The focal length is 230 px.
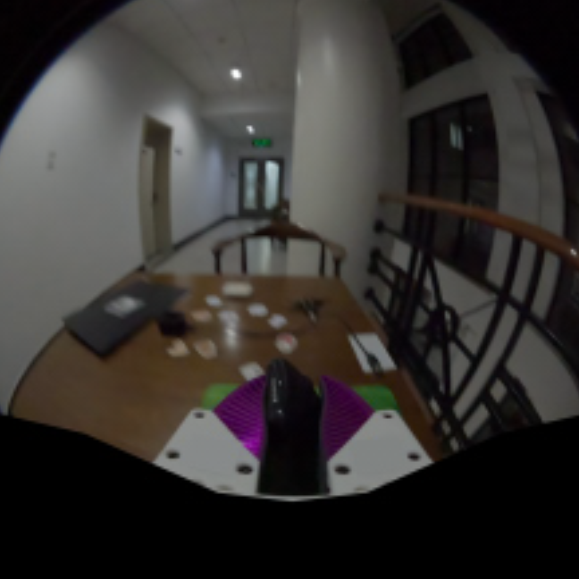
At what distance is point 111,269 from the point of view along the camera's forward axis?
192.9 centimetres

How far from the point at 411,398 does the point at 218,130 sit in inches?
238.86

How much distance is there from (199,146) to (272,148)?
2539mm

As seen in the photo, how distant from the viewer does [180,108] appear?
99.30 inches

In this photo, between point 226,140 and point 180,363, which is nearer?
point 180,363

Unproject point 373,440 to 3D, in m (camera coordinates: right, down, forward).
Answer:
(0.034, 0.062, 0.076)

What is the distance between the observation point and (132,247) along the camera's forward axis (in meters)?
2.322

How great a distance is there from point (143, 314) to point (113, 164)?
229.9cm

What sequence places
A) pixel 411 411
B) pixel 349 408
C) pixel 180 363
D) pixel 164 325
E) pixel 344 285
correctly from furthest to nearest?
pixel 344 285 > pixel 164 325 > pixel 180 363 > pixel 411 411 > pixel 349 408

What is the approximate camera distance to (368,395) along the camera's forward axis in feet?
0.967

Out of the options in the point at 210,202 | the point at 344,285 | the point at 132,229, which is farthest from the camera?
the point at 210,202

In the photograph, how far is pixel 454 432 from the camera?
1.807 feet

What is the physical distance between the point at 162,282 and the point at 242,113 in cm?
447.0

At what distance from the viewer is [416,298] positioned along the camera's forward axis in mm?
987

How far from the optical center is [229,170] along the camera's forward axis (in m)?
5.830

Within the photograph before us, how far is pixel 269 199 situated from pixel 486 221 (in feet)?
20.725

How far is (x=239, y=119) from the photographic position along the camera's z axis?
3823mm

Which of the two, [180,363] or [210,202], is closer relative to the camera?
[180,363]

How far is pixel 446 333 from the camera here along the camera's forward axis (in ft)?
2.428

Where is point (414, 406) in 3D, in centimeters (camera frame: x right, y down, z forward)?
(17.7, 16.6, 26.9)

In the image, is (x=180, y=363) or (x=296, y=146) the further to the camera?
(x=296, y=146)

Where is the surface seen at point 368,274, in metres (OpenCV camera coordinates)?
(0.538, -0.101, 1.537)

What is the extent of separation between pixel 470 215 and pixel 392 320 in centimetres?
78.9
